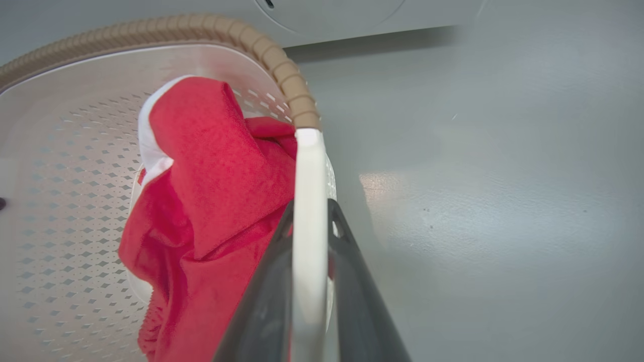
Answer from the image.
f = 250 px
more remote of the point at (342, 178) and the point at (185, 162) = the point at (342, 178)
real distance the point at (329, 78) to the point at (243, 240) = 17.8 cm
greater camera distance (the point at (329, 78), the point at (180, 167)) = the point at (329, 78)
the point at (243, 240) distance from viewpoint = 13.8 cm
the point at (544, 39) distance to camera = 19.7 cm
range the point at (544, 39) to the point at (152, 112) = 30.2 cm
